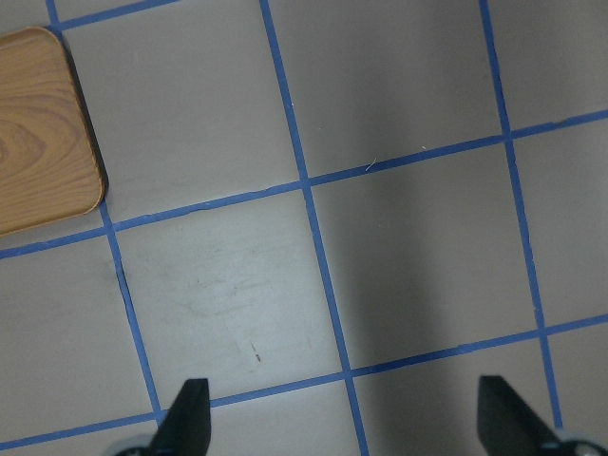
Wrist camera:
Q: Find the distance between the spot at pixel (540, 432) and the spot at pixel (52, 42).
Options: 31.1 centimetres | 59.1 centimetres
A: 59.1 centimetres
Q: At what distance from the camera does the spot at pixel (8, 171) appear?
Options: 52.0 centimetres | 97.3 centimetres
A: 52.0 centimetres
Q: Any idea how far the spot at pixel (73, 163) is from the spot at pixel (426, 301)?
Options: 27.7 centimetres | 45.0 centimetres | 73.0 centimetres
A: 45.0 centimetres
